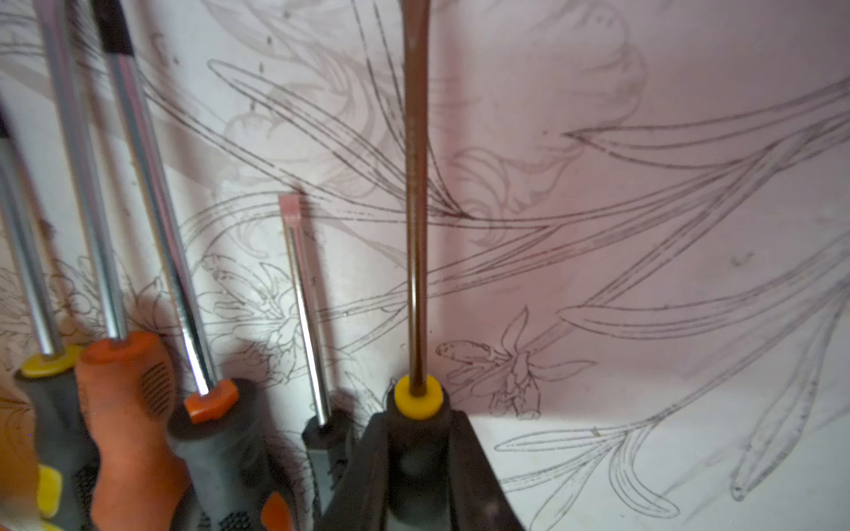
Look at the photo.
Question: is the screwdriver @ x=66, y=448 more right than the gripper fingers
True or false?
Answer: false

